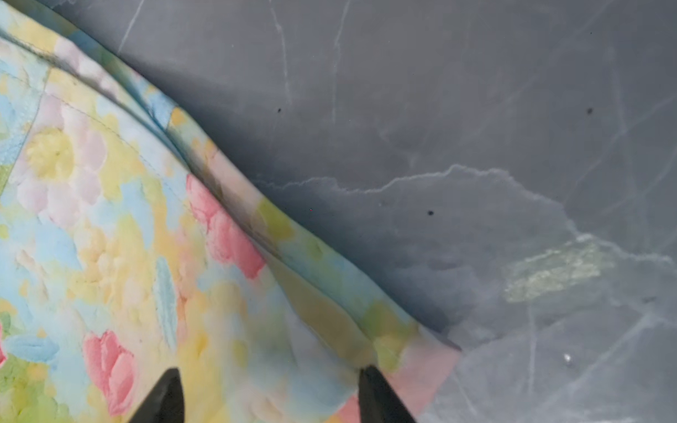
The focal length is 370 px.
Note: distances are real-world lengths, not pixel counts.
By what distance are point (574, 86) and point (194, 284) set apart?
0.127 m

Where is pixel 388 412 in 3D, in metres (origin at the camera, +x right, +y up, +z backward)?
(0.009, -0.038, -0.083)

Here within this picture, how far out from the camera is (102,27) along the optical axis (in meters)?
0.139

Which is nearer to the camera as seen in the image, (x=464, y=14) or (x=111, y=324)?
(x=464, y=14)

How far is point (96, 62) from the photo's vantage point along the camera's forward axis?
0.131 meters

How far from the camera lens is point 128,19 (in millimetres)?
137

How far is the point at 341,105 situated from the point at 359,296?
5.8cm

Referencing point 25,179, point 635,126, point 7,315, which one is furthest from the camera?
point 7,315

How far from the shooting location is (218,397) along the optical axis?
119 mm

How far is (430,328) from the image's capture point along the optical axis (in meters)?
0.131

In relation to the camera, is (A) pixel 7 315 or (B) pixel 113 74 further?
(A) pixel 7 315

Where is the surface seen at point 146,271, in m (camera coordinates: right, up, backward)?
(-0.073, -0.021, -0.133)

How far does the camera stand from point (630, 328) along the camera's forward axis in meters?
0.121

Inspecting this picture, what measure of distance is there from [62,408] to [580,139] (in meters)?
0.224

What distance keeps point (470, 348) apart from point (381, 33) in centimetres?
9.8

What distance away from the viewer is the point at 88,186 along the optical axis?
133mm

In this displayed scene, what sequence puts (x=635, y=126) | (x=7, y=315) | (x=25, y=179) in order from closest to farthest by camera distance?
(x=635, y=126) → (x=25, y=179) → (x=7, y=315)

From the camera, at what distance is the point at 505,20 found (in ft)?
0.376

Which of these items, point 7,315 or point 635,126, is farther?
point 7,315

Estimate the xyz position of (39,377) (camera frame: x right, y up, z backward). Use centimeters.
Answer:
(-14.1, -7.4, -16.0)

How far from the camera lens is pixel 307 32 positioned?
12.5cm

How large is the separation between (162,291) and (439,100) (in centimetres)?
11.4

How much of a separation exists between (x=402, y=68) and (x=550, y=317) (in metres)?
0.081
